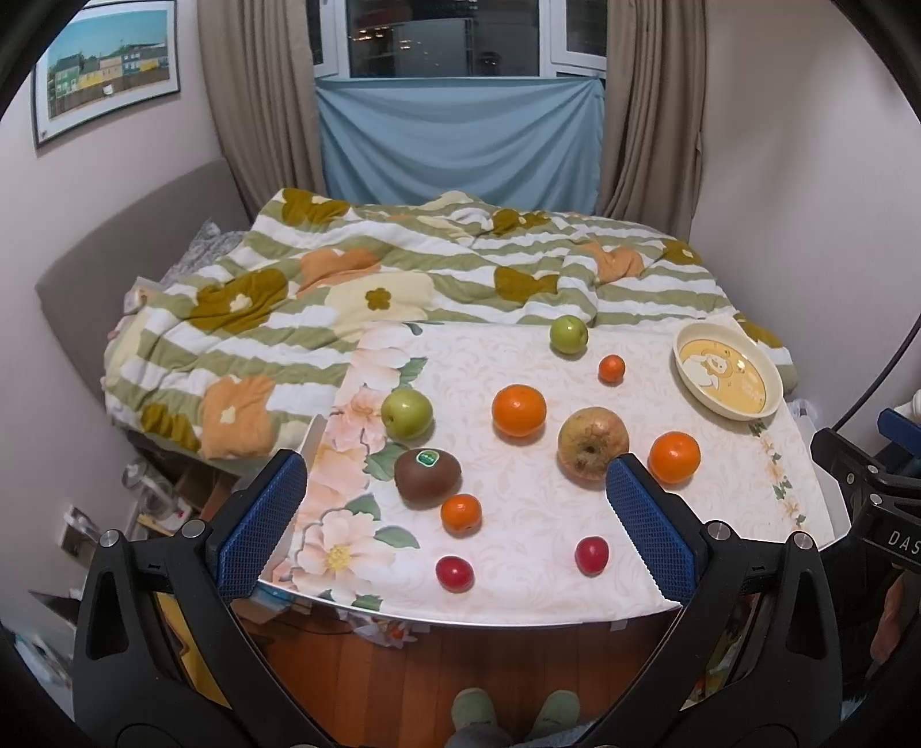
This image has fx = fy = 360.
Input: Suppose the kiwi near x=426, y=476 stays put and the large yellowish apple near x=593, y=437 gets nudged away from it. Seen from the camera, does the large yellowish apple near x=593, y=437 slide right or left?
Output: Right.
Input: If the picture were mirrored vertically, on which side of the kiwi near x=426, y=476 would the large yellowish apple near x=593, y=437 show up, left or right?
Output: Right.
